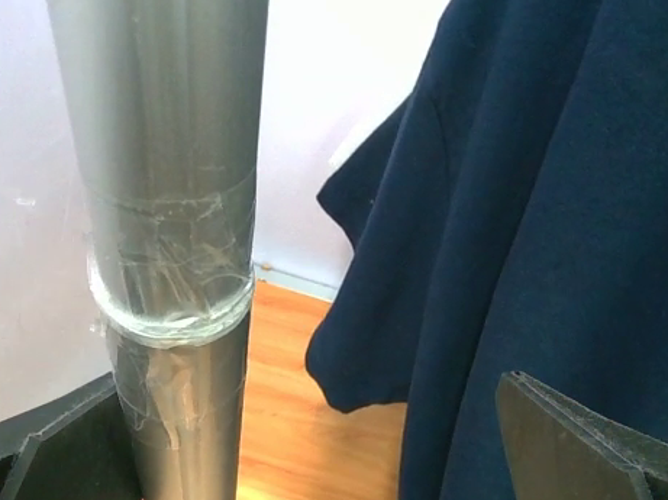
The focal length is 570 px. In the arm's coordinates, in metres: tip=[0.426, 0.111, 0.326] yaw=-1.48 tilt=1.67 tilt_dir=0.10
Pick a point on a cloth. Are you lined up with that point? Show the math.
Cloth: at (565, 215)
Where the gripper would land if it went straight down: below the picture
Error right in the picture ≈ 0.082 m
Error up in the picture ≈ 0.075 m
Picture right, in the arm's axes = (cos(yaw), sin(yaw)) = (cos(-1.48), sin(-1.48)) = (0.091, -0.996)
Picture up, in the arm's axes = (-sin(yaw), cos(yaw)) = (0.996, 0.091)
Move = error right × picture right + error up × picture up = 0.082 × (0.091, -0.996) + 0.075 × (0.996, 0.091) = (0.082, -0.075) m
Goal = tip + move = (0.426, 0.111) + (0.082, -0.075) = (0.508, 0.036) m
Length of the move = √(0.082² + (-0.075)²) = 0.111 m
Lined up (within 0.02 m)? 0.111 ≥ 0.02, so no
